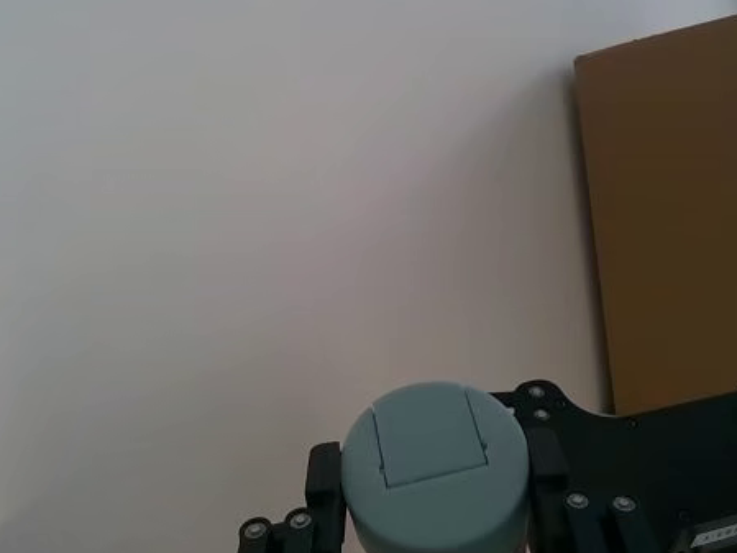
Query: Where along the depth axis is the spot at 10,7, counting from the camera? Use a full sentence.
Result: In this image, the depth of the spot at 10,7 is roughly 17 inches.
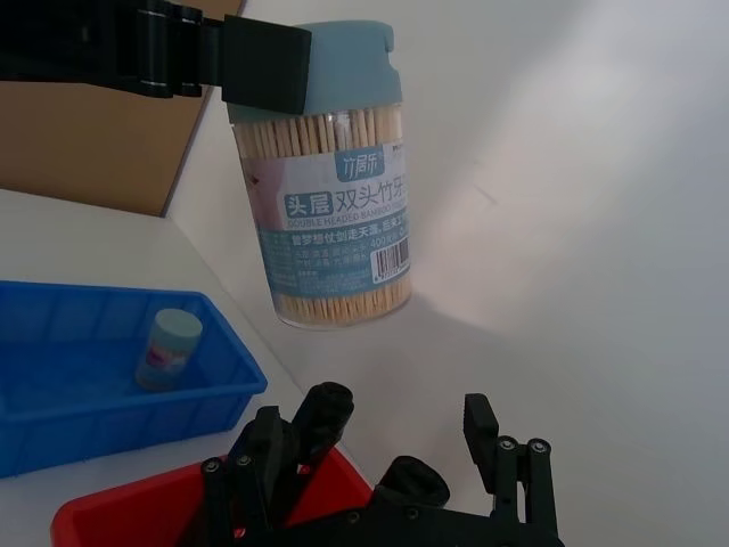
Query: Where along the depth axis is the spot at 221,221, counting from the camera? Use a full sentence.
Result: In this image, the depth of the spot at 221,221 is roughly 30 inches.
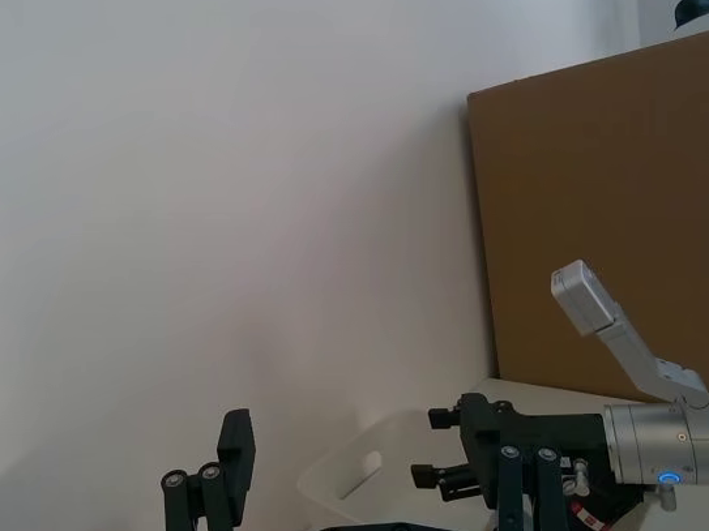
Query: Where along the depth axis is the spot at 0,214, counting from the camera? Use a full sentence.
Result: In this image, the depth of the spot at 0,214 is roughly 16 inches.
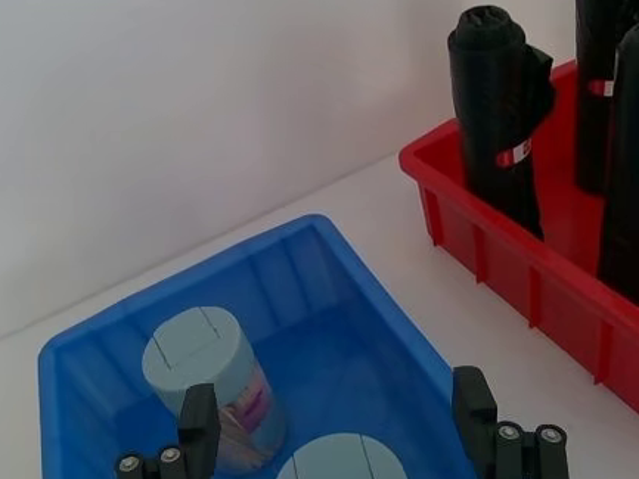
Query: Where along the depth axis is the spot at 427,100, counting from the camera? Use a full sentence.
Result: In this image, the depth of the spot at 427,100 is roughly 19 inches.
